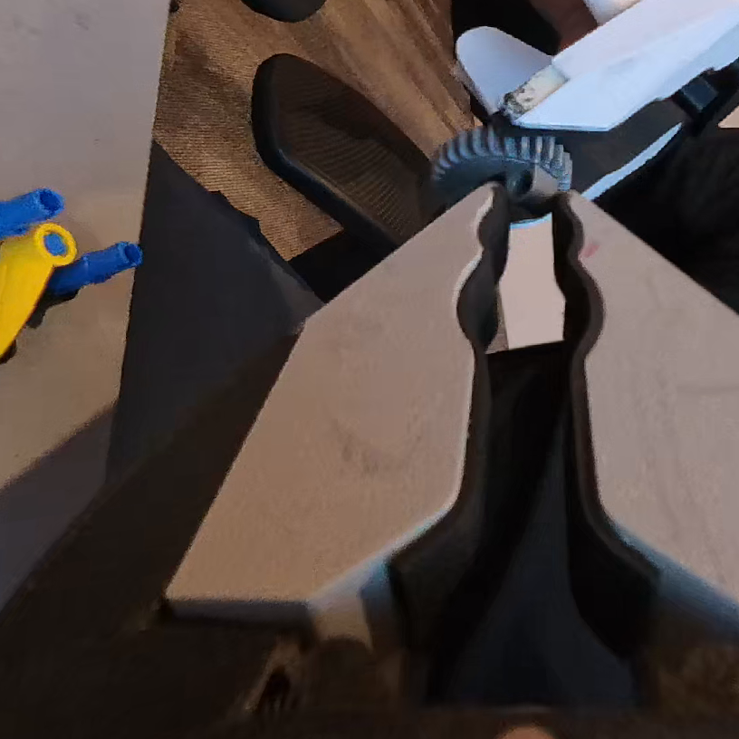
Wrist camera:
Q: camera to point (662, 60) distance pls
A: 13.4 centimetres
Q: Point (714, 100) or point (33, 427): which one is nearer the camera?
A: Point (33, 427)
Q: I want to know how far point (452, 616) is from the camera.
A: 27.9 centimetres
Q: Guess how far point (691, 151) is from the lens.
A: 42.0 centimetres
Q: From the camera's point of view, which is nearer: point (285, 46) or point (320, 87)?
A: Point (320, 87)
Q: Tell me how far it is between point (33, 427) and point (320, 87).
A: 28.5 centimetres
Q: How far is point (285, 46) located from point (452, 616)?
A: 173.4 centimetres
